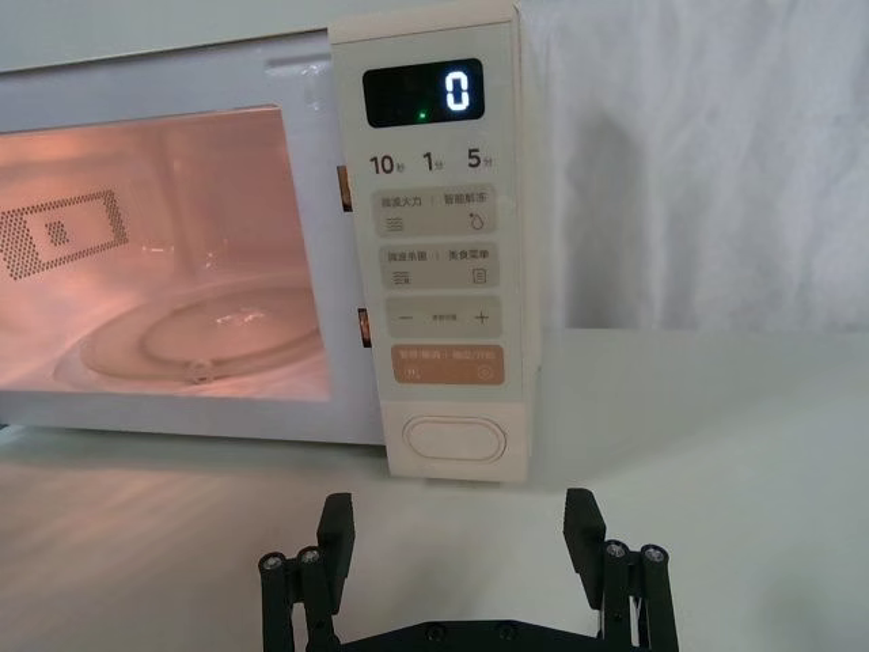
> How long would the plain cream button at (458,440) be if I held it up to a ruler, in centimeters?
5.7 centimeters.
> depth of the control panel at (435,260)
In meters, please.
0.256 meters.
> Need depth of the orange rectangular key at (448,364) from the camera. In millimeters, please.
278 millimeters.
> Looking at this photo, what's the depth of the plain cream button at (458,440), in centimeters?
29.5 centimeters.
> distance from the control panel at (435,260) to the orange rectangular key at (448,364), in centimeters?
5.6 centimeters.
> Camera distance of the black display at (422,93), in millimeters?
228 millimeters.
